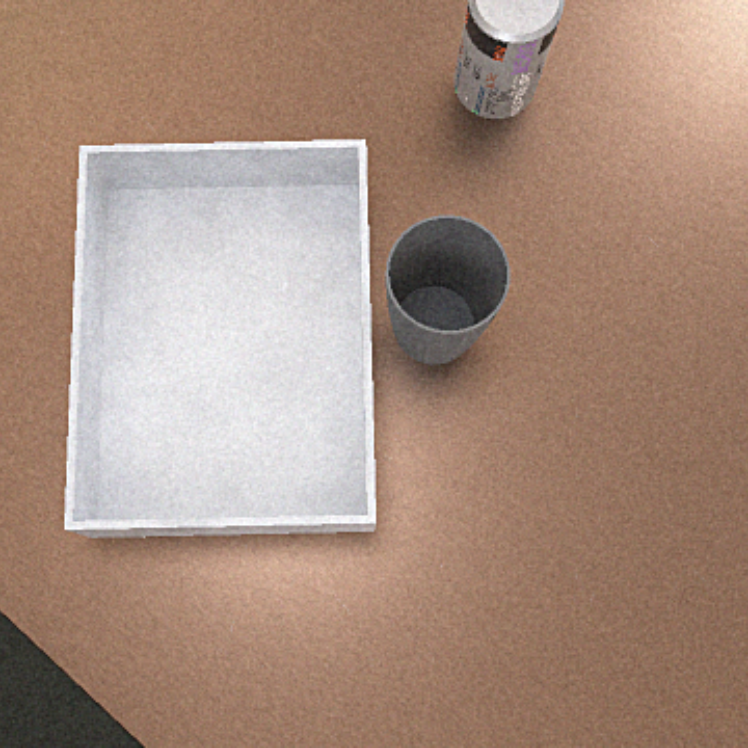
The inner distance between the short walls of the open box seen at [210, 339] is 10.4 in.
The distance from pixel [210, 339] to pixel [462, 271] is 7.7 in.
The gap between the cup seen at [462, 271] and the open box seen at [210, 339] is 0.5 in.
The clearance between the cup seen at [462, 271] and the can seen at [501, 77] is 5.3 in.
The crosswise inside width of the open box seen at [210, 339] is 7.7 in.
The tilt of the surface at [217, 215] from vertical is 90 degrees.
